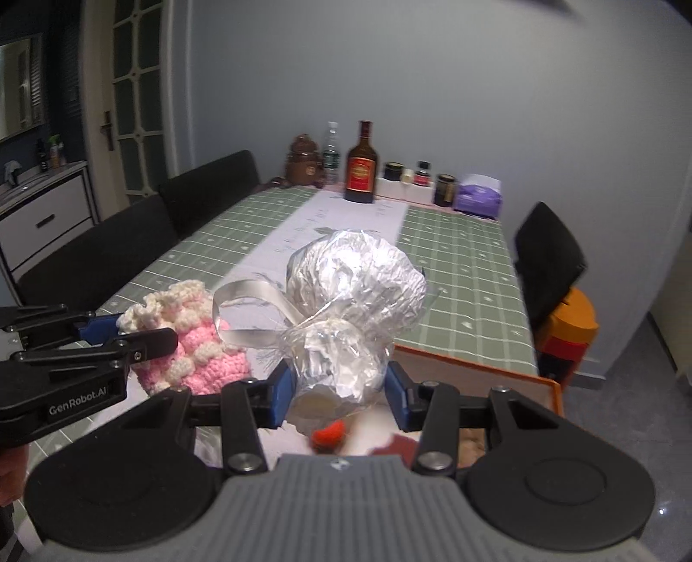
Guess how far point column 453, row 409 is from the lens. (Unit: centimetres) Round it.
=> 8 centimetres
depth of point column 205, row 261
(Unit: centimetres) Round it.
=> 66 centimetres
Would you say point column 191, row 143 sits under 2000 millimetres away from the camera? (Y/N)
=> Y
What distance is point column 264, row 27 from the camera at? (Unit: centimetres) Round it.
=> 85 centimetres
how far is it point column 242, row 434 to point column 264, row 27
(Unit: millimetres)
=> 1269 millimetres
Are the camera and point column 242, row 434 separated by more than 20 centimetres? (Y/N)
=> N
